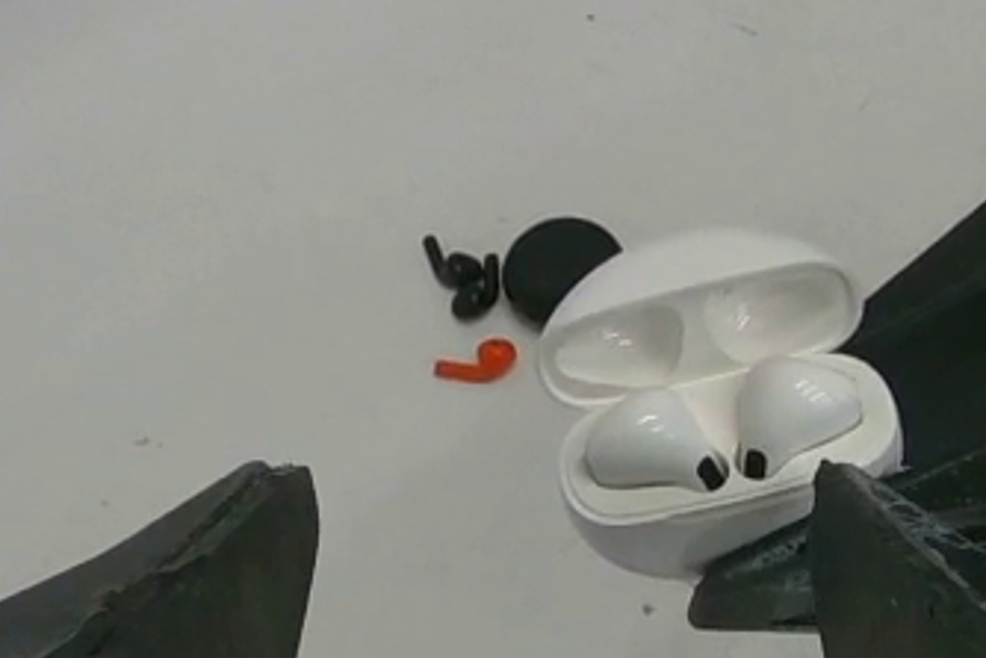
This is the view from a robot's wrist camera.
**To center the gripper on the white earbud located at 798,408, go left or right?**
right

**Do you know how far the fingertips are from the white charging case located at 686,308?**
approx. 3.2 centimeters

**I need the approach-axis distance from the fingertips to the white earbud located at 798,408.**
approx. 1.5 centimeters

